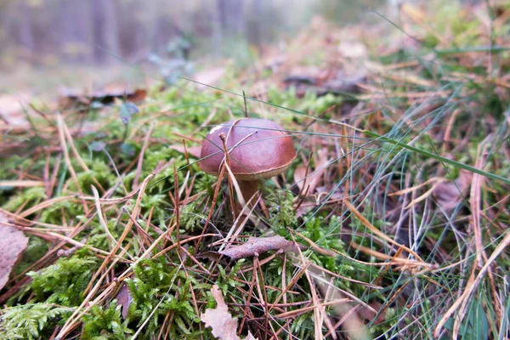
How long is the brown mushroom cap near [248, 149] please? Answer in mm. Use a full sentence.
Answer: The span of the brown mushroom cap near [248, 149] along its longest direction is 51mm.
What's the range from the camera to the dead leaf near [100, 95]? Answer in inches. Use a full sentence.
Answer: In camera coordinates, the dead leaf near [100, 95] has a depth of 11.3in.
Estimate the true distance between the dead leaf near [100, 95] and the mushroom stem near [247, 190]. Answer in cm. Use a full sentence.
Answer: The actual distance between the dead leaf near [100, 95] and the mushroom stem near [247, 190] is close to 16.7cm.
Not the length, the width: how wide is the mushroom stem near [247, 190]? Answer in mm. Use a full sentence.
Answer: To grasp the mushroom stem near [247, 190], the gripper must open about 10mm.
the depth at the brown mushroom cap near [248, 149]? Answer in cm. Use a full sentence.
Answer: The brown mushroom cap near [248, 149] is at a depth of 18.0cm.
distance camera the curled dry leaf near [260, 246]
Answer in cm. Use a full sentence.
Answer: From where the picture was taken, the curled dry leaf near [260, 246] is about 18.1cm away.
